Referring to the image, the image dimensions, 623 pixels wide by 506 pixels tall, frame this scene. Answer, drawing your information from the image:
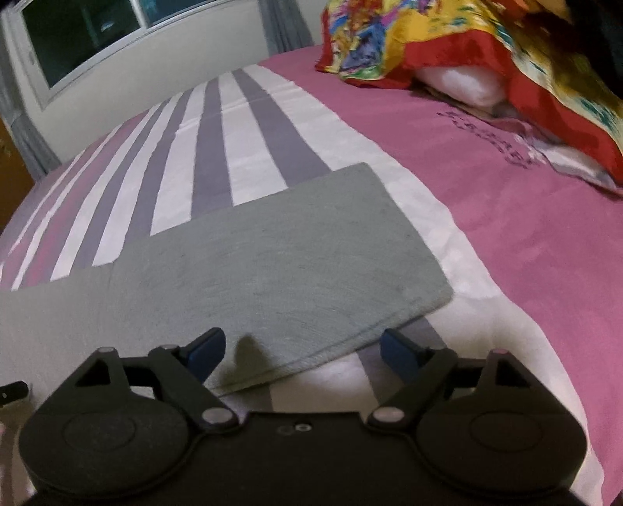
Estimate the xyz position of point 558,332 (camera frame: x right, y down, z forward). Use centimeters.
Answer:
(16.0, 3.9, 13.4)

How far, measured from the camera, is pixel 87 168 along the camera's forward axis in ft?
2.176

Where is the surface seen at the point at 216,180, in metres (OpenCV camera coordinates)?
(-0.115, -0.114, 0.338)

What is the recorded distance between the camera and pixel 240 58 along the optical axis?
5.009 ft

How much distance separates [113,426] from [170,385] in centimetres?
2.3

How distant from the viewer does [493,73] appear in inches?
10.23

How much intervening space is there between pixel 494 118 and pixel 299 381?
419mm

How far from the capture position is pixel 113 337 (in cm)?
21.4

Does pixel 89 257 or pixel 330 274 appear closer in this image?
pixel 330 274

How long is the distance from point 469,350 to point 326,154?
0.258m

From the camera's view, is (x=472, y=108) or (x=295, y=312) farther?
(x=472, y=108)

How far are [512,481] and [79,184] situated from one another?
35.14 inches

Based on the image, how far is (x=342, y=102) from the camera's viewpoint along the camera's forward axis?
42.7cm

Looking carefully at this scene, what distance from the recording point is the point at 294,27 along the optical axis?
1.389 metres

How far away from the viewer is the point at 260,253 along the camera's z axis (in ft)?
0.765

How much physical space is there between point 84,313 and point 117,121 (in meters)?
1.979

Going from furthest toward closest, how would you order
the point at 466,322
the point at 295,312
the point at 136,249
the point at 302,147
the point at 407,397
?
the point at 302,147
the point at 136,249
the point at 295,312
the point at 466,322
the point at 407,397

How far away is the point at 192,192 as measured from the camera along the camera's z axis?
33.4 cm

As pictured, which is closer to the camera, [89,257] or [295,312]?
[295,312]

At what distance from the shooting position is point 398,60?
1.274 feet

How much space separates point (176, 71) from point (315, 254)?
1994 millimetres

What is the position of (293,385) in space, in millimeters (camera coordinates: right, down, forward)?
(-10, 65, 162)

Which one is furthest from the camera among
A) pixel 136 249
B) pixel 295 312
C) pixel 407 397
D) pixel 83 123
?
pixel 83 123
